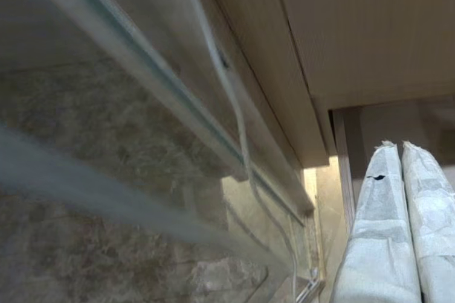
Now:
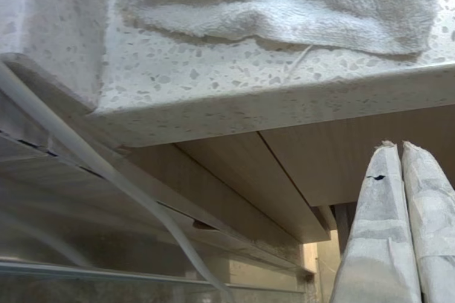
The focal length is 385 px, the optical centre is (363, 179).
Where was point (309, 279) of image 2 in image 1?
[309, 214]
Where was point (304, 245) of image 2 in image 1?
[305, 171]
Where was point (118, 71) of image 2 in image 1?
out of view
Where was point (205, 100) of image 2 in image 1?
out of view
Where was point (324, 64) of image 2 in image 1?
out of view
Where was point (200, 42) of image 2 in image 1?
out of view
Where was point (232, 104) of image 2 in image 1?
out of view
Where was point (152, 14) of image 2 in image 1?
out of view
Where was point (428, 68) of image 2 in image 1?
out of view
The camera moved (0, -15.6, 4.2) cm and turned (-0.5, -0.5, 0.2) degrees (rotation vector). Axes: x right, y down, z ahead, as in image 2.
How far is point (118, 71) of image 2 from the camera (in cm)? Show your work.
Match in image 1: out of view, so can't triangulate
Depth ≈ 15.5 cm
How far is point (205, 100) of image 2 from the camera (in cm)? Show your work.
Match in image 1: out of view, so can't triangulate
Depth ≈ 15.2 cm
